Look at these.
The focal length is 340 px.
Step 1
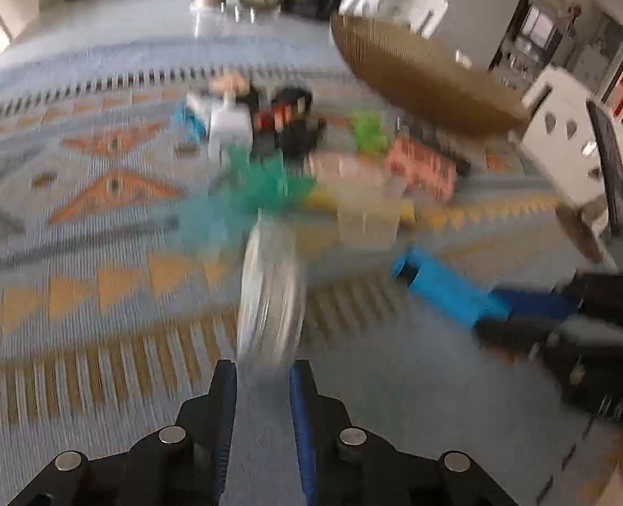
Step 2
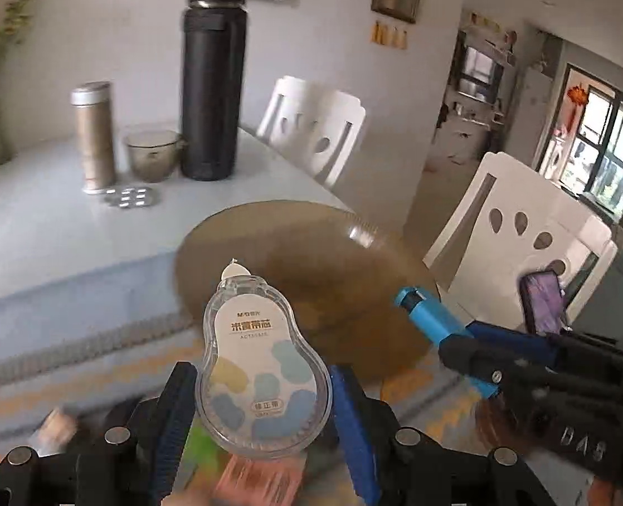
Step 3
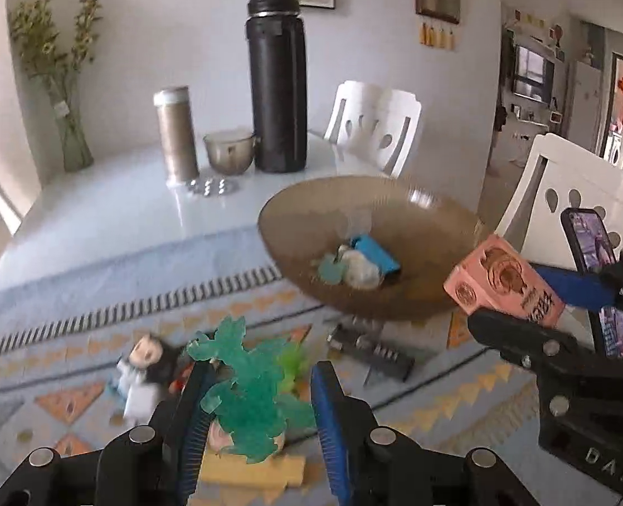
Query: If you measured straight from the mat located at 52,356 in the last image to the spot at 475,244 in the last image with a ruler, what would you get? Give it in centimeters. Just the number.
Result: 48.0
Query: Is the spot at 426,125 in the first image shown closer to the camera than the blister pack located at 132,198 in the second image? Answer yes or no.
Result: yes
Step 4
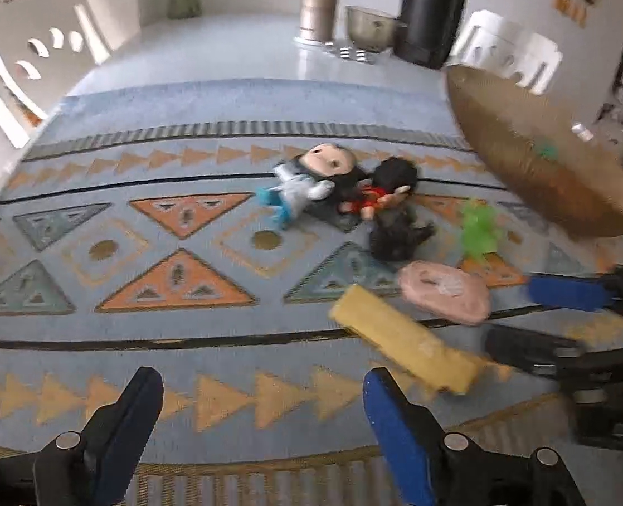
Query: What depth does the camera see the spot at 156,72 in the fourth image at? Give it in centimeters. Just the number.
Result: 37.4
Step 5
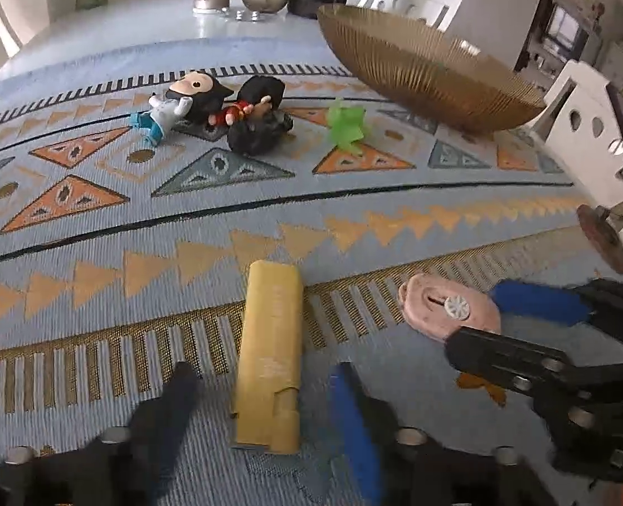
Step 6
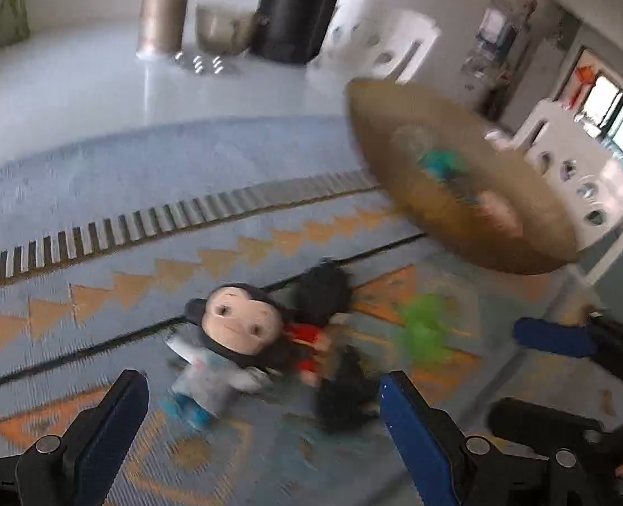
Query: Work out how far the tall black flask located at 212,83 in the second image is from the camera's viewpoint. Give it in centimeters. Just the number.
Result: 49.0
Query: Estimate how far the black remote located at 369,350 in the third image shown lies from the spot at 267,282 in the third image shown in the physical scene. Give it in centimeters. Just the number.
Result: 14.6
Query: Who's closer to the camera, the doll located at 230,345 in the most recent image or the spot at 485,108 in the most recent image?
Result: doll located at 230,345 in the most recent image
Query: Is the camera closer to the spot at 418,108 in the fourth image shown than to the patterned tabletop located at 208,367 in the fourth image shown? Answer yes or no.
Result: no
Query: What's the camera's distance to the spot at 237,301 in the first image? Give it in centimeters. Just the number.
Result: 15.1
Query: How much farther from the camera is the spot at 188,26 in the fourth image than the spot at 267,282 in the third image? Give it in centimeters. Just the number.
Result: 22.2
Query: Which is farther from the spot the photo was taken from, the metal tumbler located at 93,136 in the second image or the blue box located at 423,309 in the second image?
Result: metal tumbler
